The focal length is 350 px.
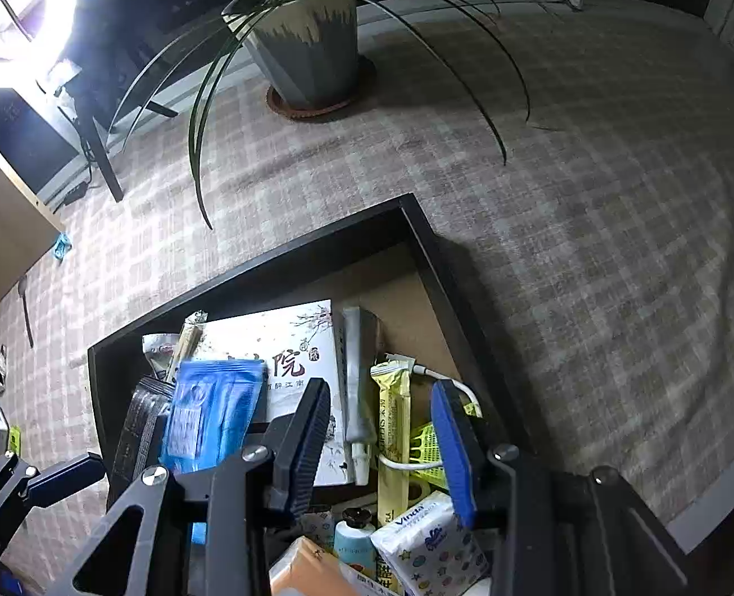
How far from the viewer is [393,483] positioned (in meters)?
0.18

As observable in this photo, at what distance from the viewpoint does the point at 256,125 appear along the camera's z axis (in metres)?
0.35

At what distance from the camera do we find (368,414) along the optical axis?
0.19 metres

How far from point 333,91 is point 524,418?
13.49 inches

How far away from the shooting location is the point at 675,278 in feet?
0.70

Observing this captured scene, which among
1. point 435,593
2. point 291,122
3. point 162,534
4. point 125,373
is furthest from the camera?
point 291,122

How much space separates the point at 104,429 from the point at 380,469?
24.3 centimetres

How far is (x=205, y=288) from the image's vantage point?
0.788 ft

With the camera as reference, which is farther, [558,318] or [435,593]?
[558,318]

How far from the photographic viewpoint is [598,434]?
0.644 ft

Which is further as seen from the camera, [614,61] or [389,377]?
[614,61]

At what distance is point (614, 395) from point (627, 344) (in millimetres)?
41

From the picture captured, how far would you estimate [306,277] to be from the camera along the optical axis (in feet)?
0.84

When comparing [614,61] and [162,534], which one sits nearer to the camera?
[162,534]

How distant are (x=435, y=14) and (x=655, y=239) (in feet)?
1.40

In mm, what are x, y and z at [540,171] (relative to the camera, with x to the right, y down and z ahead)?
(154, -114, 267)

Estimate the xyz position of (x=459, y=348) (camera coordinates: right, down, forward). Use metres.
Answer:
(0.059, 0.032, 0.215)

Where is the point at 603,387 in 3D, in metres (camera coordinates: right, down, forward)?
(0.173, 0.066, 0.206)

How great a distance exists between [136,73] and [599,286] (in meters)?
0.60

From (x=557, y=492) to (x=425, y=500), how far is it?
0.440 feet

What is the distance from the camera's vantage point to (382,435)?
0.634ft

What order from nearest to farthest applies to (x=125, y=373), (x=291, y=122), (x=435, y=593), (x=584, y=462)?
(x=435, y=593)
(x=584, y=462)
(x=125, y=373)
(x=291, y=122)

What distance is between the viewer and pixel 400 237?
25.8 cm
